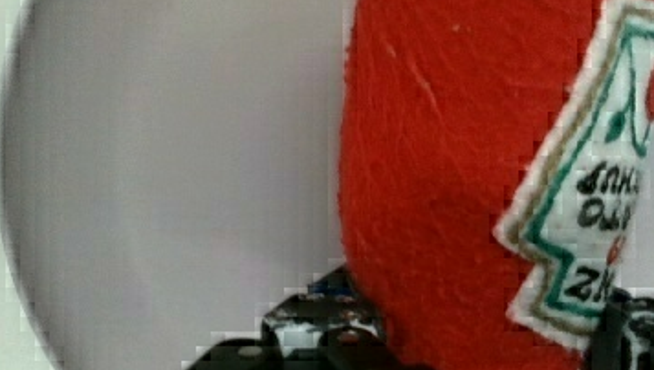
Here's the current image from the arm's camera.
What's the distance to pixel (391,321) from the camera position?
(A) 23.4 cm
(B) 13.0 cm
B
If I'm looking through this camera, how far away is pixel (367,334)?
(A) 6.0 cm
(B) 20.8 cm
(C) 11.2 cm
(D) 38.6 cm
C
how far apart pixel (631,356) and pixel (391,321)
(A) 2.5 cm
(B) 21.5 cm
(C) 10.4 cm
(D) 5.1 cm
D
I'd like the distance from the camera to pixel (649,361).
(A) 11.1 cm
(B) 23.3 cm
A
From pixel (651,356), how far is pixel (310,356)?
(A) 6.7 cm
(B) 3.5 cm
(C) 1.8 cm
A
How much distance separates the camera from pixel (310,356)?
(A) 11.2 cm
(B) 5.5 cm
A
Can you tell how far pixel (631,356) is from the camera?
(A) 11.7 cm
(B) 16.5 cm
A
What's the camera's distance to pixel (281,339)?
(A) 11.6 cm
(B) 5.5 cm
A
